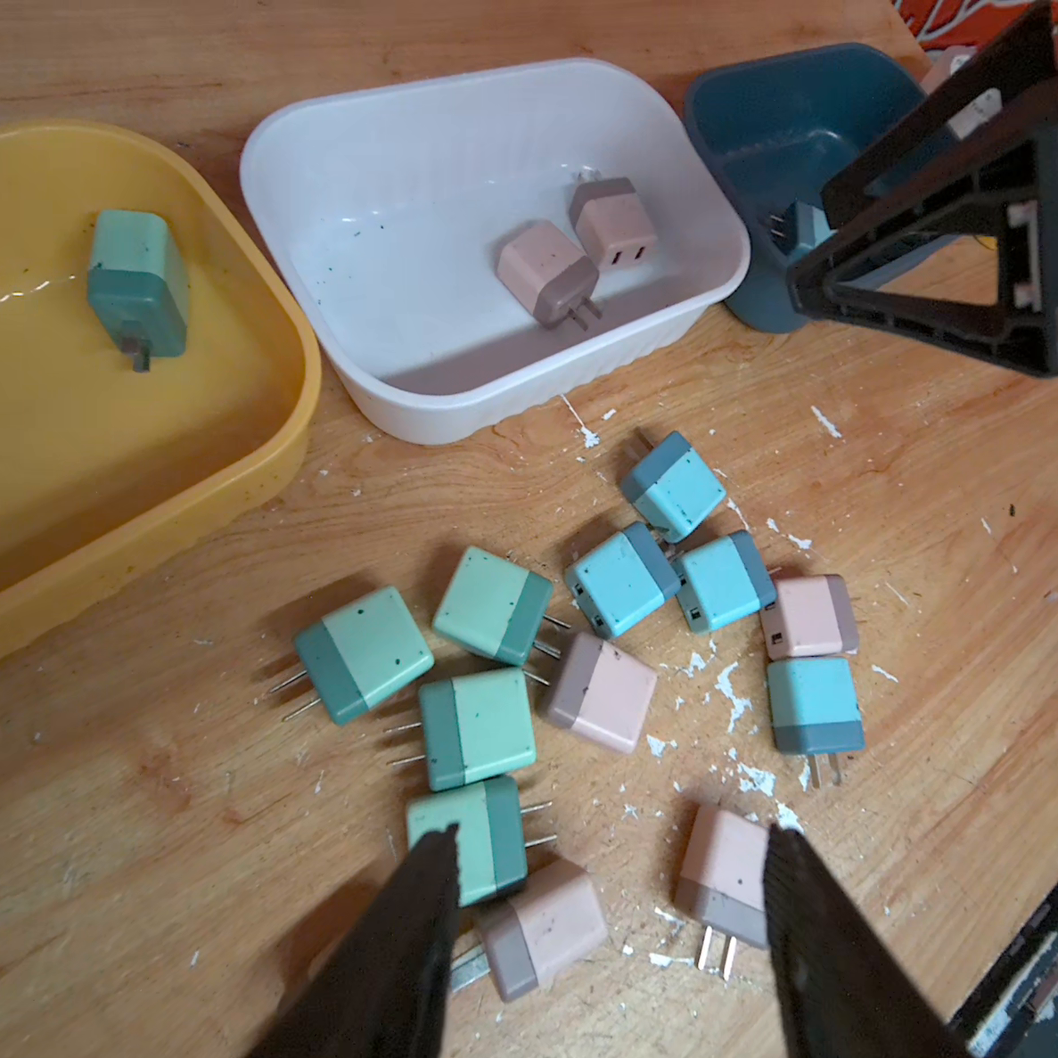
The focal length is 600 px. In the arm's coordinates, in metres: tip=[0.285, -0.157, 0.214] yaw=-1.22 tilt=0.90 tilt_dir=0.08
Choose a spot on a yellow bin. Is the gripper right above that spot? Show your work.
Yellow bin: pixel (17, 443)
Where the gripper would land: (474, 807)
Offset right in the picture ≈ -0.201 m
Offset up in the picture ≈ 0.137 m
Picture right, in the arm's axes = (cos(yaw), sin(yaw)) = (cos(-1.22), sin(-1.22)) = (0.344, -0.939)
Picture up, in the arm's axes = (-sin(yaw), cos(yaw)) = (0.939, 0.344)
Move = offset right × picture right + offset up × picture up = -0.201 × (0.344, -0.939) + 0.137 × (0.939, 0.344) = (0.059, 0.236) m
Goal = tip + move = (0.285, -0.157) + (0.059, 0.236) = (0.344, 0.079) m
Length of the move = √(0.059² + 0.236²) = 0.243 m
Lined up (within 0.02 m)? 0.243 ≥ 0.02, so no
